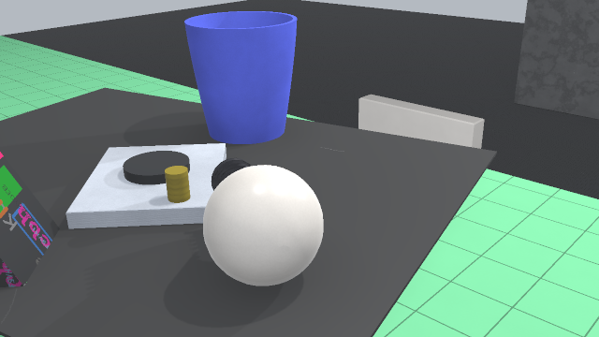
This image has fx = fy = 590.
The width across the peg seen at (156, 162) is 4.3 cm.
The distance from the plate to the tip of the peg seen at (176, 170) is 1.8 cm.
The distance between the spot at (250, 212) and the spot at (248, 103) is 20.4 cm.
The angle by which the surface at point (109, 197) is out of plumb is 90 degrees.
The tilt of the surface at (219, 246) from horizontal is 88 degrees.
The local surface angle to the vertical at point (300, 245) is 2 degrees.
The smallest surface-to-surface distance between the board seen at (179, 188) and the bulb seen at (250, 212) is 1.0 cm.
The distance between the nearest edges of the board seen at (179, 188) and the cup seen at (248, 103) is 2.4 cm.
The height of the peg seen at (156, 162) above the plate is 0.6 cm.
